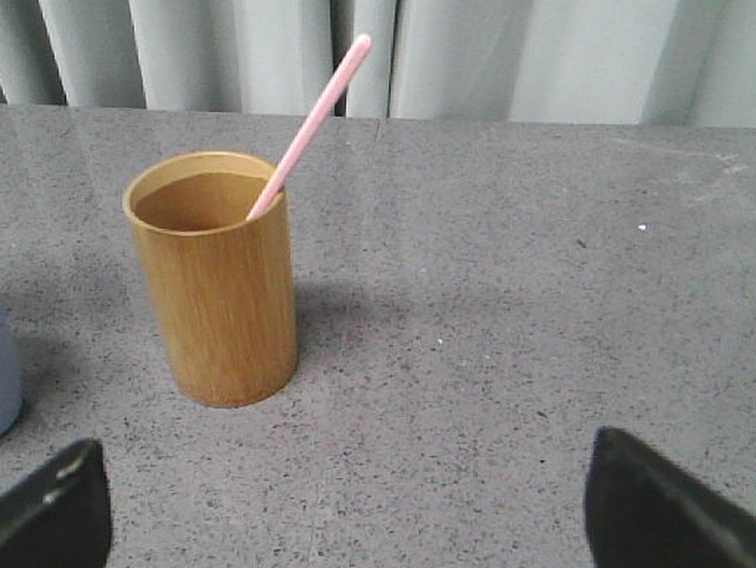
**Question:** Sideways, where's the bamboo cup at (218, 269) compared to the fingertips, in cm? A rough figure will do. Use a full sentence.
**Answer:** The lateral offset of the bamboo cup at (218, 269) from the gripper fingertips is 7 centimeters to the left.

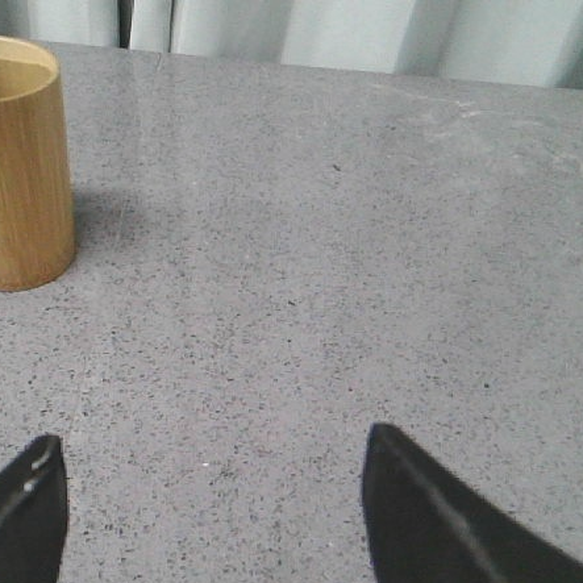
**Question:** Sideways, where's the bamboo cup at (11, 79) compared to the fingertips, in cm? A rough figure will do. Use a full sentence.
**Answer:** The lateral offset of the bamboo cup at (11, 79) from the gripper fingertips is 12 centimeters to the left.

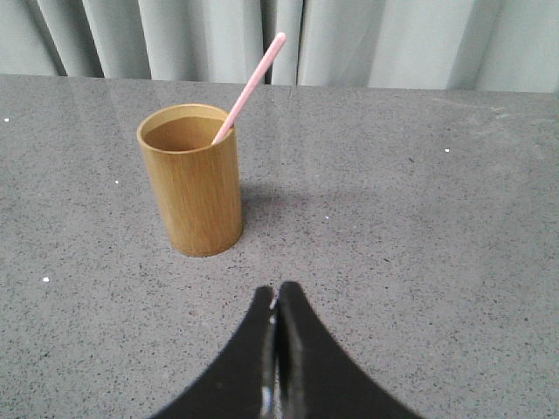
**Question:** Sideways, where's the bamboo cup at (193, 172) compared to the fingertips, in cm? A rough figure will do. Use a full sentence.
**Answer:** The lateral offset of the bamboo cup at (193, 172) from the gripper fingertips is 7 centimeters to the left.

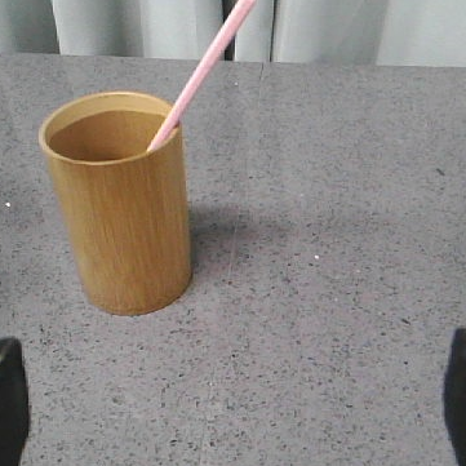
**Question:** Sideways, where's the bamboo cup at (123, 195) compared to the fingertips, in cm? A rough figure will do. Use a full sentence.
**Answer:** The lateral offset of the bamboo cup at (123, 195) from the gripper fingertips is 7 centimeters to the left.

